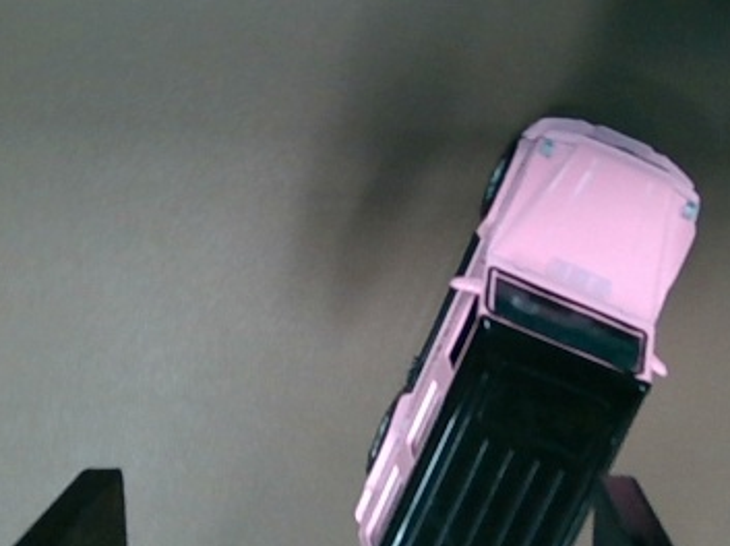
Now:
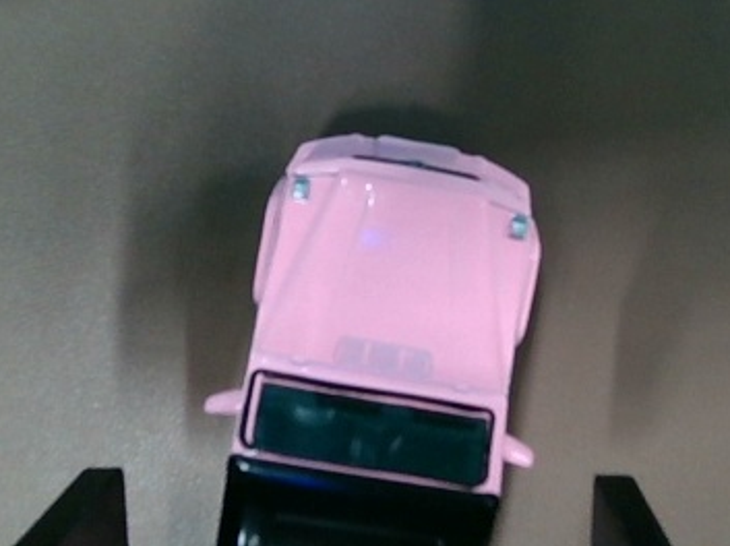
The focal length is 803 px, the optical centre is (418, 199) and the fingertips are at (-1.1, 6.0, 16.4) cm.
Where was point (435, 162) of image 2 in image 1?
[637, 152]
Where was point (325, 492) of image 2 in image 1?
[538, 353]
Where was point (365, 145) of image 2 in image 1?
[588, 129]
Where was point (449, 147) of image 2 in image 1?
[638, 142]
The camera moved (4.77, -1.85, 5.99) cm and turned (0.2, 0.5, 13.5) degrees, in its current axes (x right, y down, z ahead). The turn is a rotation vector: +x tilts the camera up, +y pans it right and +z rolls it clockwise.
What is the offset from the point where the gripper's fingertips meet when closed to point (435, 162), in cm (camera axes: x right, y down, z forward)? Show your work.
Match in image 1: (637, 152)
Lens distortion: small
Corrected for the turn = (637, 152) rotated by (-0.2, -0.5, -13.5) degrees = (613, 106)
Parallax in x = 613 - 435 = 178 px
Pixels from centre = 613 - 418 = 195 px
Depth = (focal length * move right - pixels from centre * move ahead) / parallax = (803 * 4.77 - 195 * 5.99) / 178 = (3830.31 - 1168.05) / 178 = 2662.26 / 178 = 15.0 cm
Right of the camera = (x - centre x) * depth / focal length = (435 - 418) * 15.0 / 803 = 0.3 cm
Down from the camera = (y - centre y) * depth / focal length = (162 - 199) * 15.0 / 803 = -0.7 cm
Offset = (right, down, depth) - fingertips = (0.3, -0.7, 15.0) - (-1.1, 6.0, 16.4) = (1.4, -6.7, -1.4) cm
Between the fingers? no
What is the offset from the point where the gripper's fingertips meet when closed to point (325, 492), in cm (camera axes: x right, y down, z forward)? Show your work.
Match in image 1: (538, 353)
Lens distortion: small
Corrected for the turn = (538, 353) rotated by (-0.2, -0.5, -13.5) degrees = (564, 324)
Parallax in x = 564 - 325 = 239 px
Pixels from centre = 564 - 418 = 146 px
Depth = (focal length * move right - pixels from centre * move ahead) / parallax = (803 * 4.77 - 146 * 5.99) / 239 = (3830.31 - 874.54) / 239 = 2955.77 / 239 = 12.4 cm
Right of the camera = (x - centre x) * depth / focal length = (325 - 418) * 12.4 / 803 = -1.4 cm
Down from the camera = (y - centre y) * depth / focal length = (492 - 199) * 12.4 / 803 = 4.5 cm
Offset = (right, down, depth) - fingertips = (-1.4, 4.5, 12.4) - (-1.1, 6.0, 16.4) = (-0.3, -1.5, -4.0) cm
Between the fingers? no
